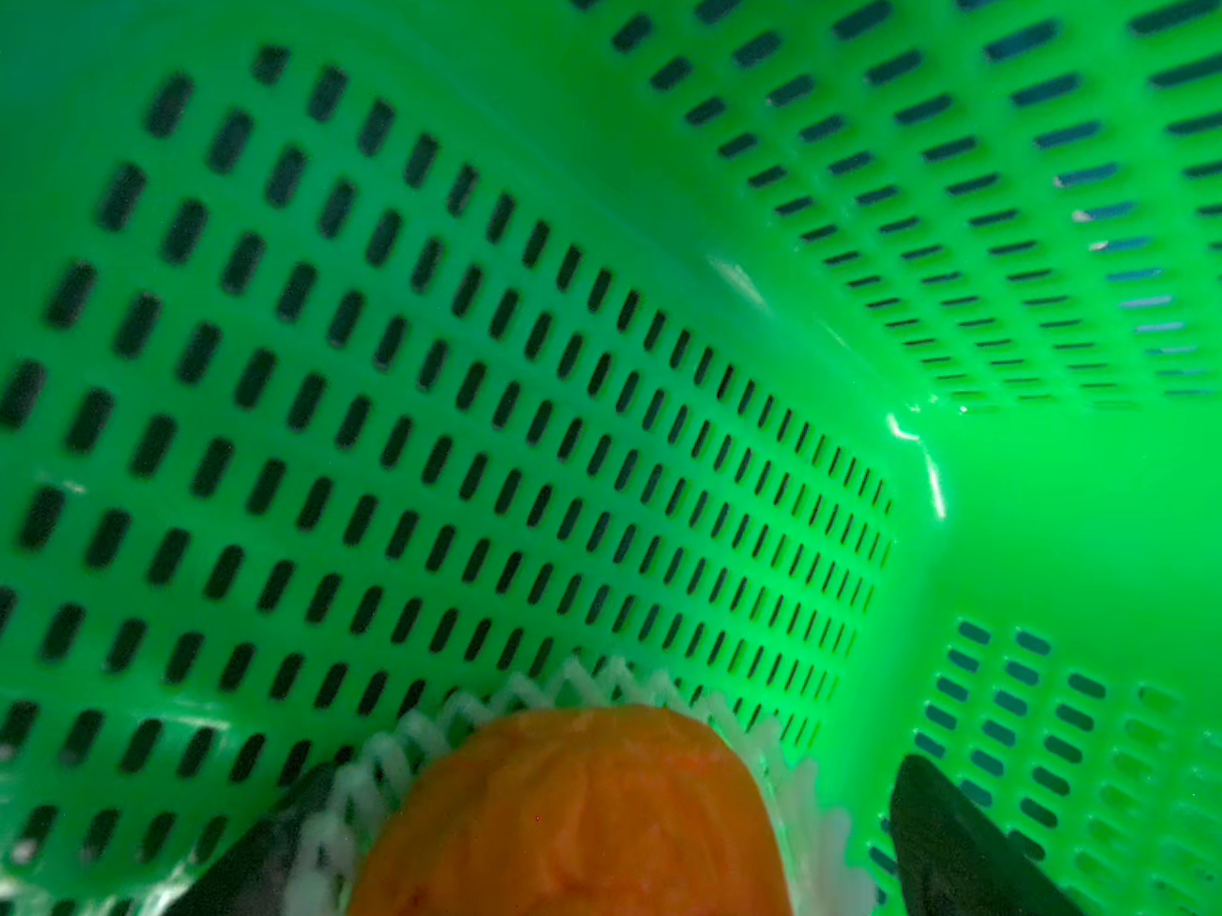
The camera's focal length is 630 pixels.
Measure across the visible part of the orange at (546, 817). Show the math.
Actual size ≈ 5.5 cm
Opposite edges: (394, 817), (767, 817)
Size in the image = 767 − 394 = 373 px
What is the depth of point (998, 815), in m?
0.133
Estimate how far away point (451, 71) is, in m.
0.085
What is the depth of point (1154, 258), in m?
0.085
